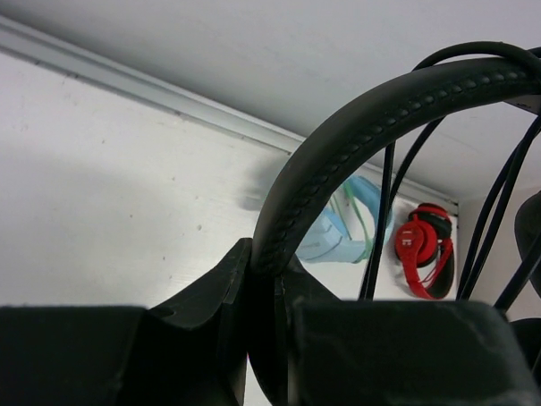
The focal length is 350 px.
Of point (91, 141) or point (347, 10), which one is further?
point (91, 141)

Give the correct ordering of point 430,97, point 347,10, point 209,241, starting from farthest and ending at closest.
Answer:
point 209,241 > point 347,10 > point 430,97

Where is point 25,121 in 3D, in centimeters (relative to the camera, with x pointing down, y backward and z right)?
(-10.3, -44.2, -30.8)

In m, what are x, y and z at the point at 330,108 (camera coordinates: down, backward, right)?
(-0.162, -0.601, 0.103)

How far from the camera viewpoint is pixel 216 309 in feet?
0.24

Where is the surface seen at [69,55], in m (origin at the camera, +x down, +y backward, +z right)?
(-0.207, -0.495, -0.283)

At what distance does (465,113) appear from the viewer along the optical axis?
0.56 metres

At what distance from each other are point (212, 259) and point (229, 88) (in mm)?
281

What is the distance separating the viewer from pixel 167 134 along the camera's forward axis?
0.53 m

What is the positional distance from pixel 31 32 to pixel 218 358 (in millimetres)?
577

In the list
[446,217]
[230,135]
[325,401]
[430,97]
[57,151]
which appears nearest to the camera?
[325,401]

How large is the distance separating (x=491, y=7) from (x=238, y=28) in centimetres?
29.6

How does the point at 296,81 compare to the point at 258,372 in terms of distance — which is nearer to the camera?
the point at 258,372

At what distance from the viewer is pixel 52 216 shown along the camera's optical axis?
439 mm

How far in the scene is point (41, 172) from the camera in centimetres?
44.1

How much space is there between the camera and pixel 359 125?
96mm

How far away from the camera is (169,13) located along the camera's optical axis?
44.8 cm

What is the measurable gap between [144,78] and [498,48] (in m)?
0.54

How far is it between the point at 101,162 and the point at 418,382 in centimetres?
51.4

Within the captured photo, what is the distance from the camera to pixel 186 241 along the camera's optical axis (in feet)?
1.69

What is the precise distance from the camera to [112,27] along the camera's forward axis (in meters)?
0.48

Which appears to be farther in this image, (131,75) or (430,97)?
(131,75)

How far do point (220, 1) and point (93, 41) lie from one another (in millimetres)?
217
